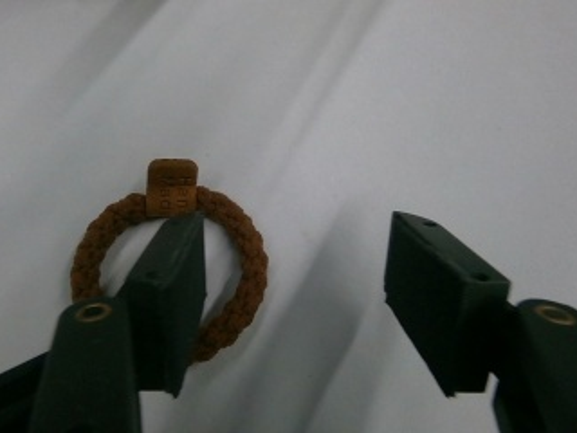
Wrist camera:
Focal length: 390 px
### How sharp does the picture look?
The picture looks a little soft and grainy.

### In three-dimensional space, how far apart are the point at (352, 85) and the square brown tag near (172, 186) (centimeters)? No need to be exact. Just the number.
8

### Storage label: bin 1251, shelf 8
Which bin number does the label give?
The label gives bin 1251.

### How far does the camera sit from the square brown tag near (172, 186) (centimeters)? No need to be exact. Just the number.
11

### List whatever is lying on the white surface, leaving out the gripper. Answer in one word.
Loop

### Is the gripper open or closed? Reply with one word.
Open

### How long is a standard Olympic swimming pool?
A standard Olympic swimming pool is 50 metres long.

